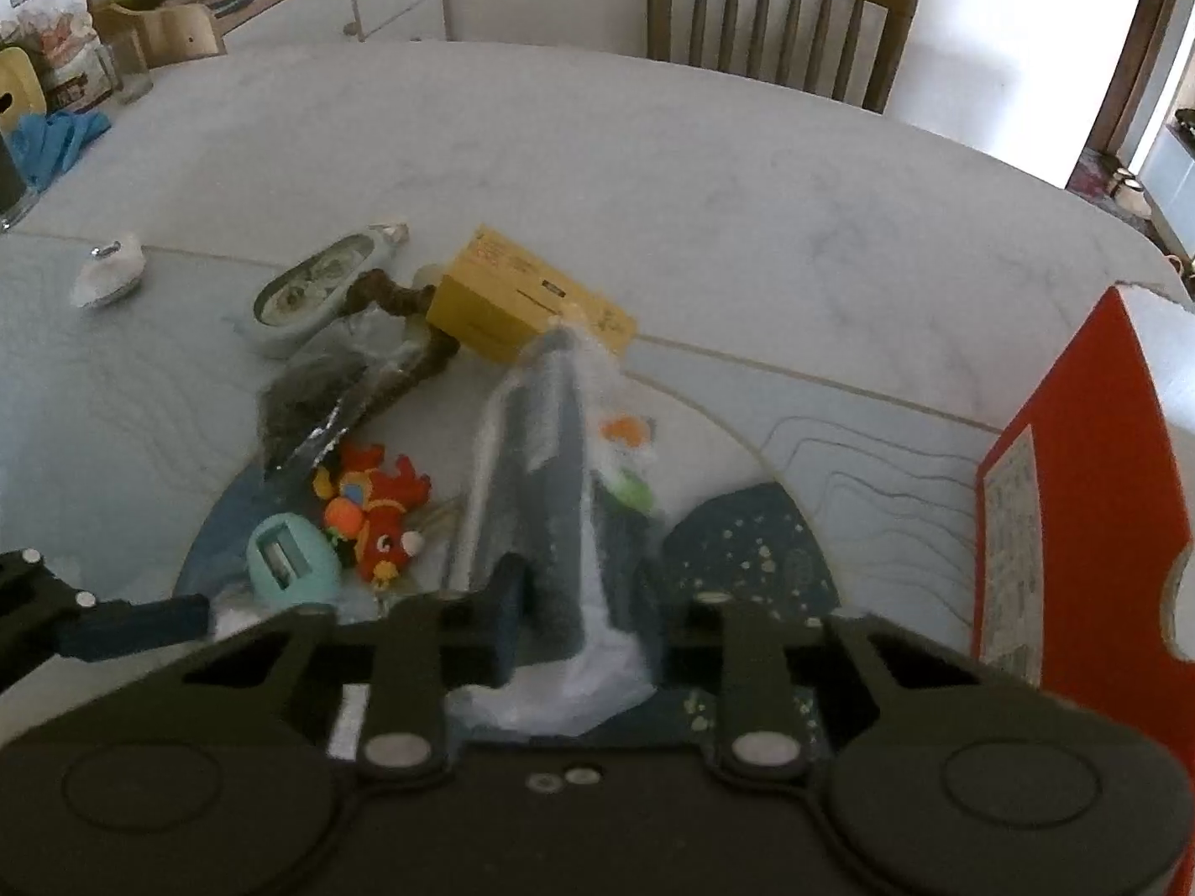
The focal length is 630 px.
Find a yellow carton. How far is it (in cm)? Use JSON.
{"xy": [515, 297], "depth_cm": 21.4}
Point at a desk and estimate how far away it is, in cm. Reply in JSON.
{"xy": [683, 188], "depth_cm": 33.1}
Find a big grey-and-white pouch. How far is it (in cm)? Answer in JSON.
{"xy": [552, 490], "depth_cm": 13.5}
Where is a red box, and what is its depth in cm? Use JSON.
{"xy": [1094, 516], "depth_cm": 13.1}
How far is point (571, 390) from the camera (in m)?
0.149
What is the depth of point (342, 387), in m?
0.211
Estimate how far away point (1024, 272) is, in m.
0.303
